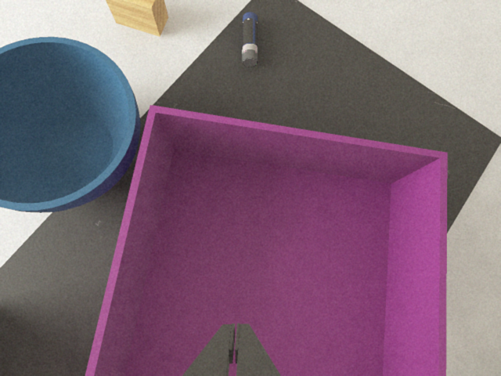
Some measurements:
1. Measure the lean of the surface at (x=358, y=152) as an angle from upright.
about 0 deg
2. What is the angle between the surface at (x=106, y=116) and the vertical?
about 49 deg
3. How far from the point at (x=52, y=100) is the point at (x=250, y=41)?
about 7.1 inches
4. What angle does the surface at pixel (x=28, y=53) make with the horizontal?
about 86 deg
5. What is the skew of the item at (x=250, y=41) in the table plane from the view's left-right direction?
about 90 deg
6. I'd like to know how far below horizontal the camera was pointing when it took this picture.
about 76 deg
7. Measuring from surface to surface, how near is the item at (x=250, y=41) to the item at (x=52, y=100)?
about 4.3 inches
